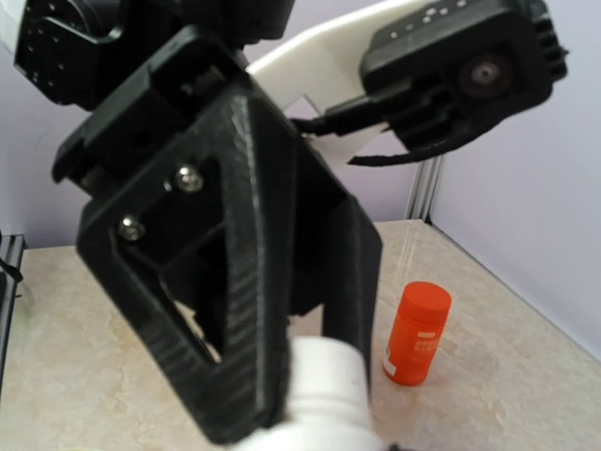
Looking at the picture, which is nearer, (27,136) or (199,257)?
(199,257)

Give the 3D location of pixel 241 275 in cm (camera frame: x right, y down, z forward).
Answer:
(-1.1, 1.0, 9.5)

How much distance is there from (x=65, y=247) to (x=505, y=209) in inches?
27.93

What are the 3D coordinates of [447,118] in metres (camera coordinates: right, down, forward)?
(0.044, -0.031, 0.133)

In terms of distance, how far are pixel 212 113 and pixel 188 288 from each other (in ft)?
0.206

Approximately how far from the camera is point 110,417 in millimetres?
421

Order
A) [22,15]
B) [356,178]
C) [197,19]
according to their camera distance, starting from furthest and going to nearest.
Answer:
[356,178]
[22,15]
[197,19]

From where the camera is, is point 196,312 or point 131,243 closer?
point 131,243

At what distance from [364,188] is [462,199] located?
0.610ft

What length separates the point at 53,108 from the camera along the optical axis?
0.637 meters

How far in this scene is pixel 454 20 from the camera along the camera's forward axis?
0.376 feet

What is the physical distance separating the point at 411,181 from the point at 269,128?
0.877 metres

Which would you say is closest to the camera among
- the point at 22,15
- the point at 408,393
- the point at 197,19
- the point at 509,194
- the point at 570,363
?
the point at 197,19

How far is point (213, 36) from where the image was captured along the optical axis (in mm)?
126

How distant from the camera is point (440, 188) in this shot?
929 mm

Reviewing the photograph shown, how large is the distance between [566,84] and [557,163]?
12.0cm

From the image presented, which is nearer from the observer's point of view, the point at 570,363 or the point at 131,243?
the point at 131,243

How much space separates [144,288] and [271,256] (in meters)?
0.034

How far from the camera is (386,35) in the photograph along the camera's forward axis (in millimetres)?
129

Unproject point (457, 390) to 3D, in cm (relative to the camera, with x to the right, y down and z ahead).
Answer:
(18.3, 18.6, 51.0)

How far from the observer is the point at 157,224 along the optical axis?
0.120m

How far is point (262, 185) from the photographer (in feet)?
0.336

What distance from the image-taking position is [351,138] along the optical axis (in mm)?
165
